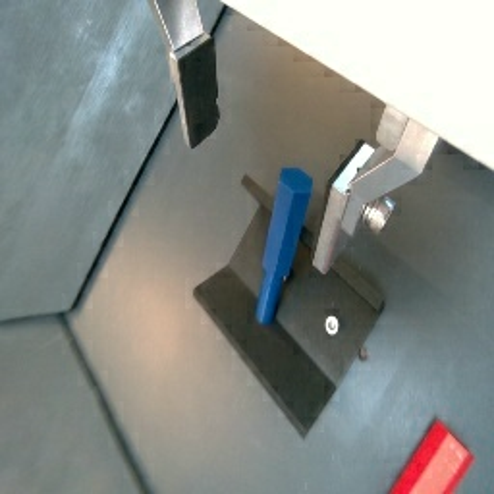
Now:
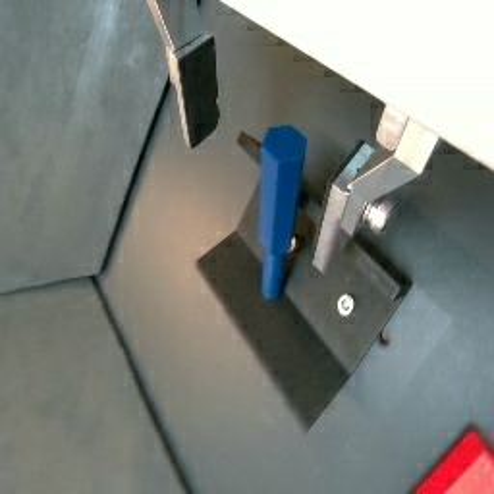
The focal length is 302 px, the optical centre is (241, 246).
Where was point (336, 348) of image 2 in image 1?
[324, 365]
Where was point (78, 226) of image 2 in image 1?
[53, 259]
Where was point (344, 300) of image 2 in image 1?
[330, 321]
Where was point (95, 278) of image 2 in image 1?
[64, 316]
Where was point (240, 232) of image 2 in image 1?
[232, 266]
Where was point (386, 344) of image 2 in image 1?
[365, 359]
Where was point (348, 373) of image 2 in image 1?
[335, 385]
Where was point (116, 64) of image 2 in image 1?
[113, 108]
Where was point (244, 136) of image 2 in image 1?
[247, 178]
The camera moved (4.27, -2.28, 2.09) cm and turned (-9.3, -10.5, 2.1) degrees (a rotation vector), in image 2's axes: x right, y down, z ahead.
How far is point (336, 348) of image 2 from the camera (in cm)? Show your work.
Same point in image 1: (324, 365)
Lens distortion: small, but non-square pixels can throw off triangulation
Estimated depth ≈ 19.9 cm
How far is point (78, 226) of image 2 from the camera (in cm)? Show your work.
Same point in image 1: (53, 259)
Lens distortion: small
Corrected for the turn = (53, 259) rotated by (9.3, 10.5, -2.1) degrees = (122, 216)
Disparity in x = 122 - 78 = 44 px
Pixels from centre = 122 - 241 = -119 px
Depth = (focal length * move right - pixels from centre * move ahead) / disparity = (302 * 4.27 - (-119) * 2.09) / 44 = (1289.54 - (-248.71)) / 44 = 1538.25 / 44 = 35.0 cm
